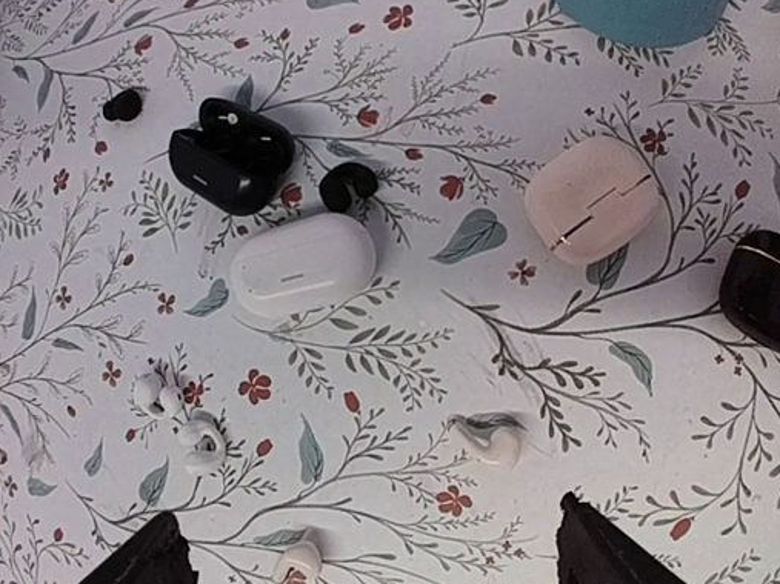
[request] If someone blew on the glossy black pebble-shaped charging case at column 776, row 289 from the side facing the middle of the photo, which way would it drift in the image, left or right?
[reply] right
[request] Looking at a see-through print of this image from behind, is the tiny black earbud at column 123, row 106 to the right or left of the white earbud at column 493, row 440?
[reply] right
[request] Is 'go left' good advice for getting the gripper to the white earbud at column 493, row 440, judging by the camera view?
[reply] no
